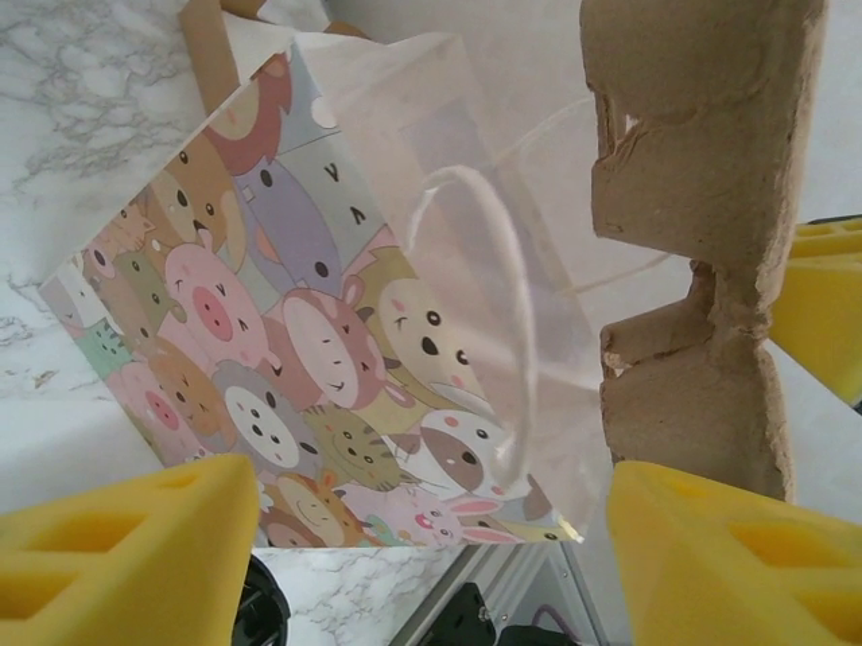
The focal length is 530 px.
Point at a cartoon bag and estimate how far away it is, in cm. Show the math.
Pixel: (327, 299)
Edge pixels: (212, 116), (516, 541)
Size in pixels = √((516 − 212)² + (541 − 116)²) = 523 px
Actual size ≈ 20.2 cm
Distance = focal length × actual size / size in pixels = 530 × 20.2 / 523 = 20.5 cm
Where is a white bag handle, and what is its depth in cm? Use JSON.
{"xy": [509, 463], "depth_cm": 19.4}
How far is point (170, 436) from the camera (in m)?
0.321
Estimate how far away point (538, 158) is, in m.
0.611
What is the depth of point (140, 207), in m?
0.229
